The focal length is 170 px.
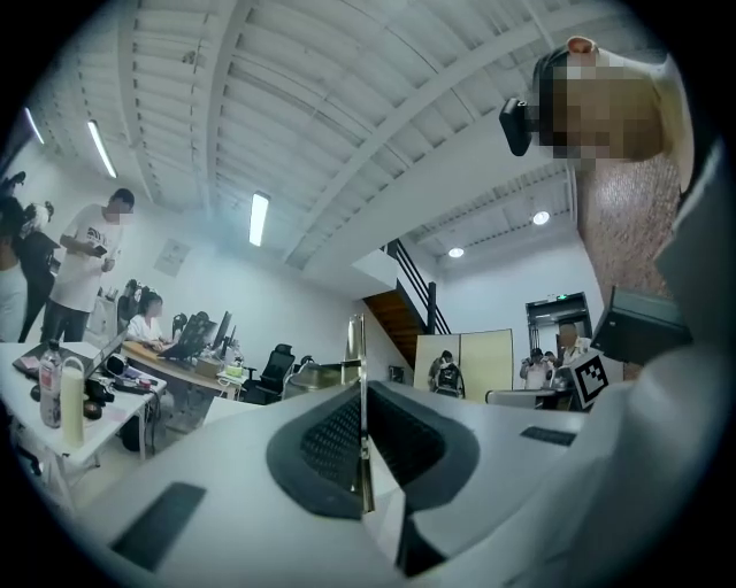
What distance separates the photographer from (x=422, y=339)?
422.7 centimetres

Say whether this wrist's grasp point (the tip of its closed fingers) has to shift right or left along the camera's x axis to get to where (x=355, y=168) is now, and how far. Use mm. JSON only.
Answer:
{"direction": "left", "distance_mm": 149}

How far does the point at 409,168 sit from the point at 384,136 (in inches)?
22.74

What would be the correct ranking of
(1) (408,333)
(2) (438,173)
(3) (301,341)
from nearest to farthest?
(2) (438,173), (3) (301,341), (1) (408,333)

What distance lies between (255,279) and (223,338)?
2.33m

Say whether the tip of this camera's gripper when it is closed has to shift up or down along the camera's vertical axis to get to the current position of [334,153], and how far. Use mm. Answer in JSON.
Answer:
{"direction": "up", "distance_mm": 1764}

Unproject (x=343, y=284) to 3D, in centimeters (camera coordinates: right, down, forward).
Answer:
(-62.7, -22.1, 430.6)

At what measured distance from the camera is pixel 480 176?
1350 mm

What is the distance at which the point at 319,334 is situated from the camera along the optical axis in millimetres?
4518

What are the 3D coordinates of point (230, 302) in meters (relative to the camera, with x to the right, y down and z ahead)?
(-2.991, 0.207, 3.222)

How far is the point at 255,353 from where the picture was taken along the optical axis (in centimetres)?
340.7

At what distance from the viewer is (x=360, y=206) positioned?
255.5 cm

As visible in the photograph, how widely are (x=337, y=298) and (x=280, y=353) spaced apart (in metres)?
2.36

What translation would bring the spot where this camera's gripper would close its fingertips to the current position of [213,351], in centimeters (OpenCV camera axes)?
(-182.2, 63.8, 148.3)

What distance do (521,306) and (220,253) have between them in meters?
9.74

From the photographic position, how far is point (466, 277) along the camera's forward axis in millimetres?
7792

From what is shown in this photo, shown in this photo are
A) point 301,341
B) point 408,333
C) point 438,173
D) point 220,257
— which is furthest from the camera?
point 408,333

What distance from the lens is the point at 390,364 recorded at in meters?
5.84

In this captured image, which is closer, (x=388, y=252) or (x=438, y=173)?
(x=438, y=173)

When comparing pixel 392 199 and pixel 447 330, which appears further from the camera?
pixel 447 330

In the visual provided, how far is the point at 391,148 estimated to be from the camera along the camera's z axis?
64.45 inches

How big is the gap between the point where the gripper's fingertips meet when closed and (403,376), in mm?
6586

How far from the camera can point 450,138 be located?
1.37 meters

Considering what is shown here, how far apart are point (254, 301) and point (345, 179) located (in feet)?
10.80

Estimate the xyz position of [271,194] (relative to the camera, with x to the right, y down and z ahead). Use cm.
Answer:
(-159.4, -163.3, 245.5)

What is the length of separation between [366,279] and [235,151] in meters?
3.29
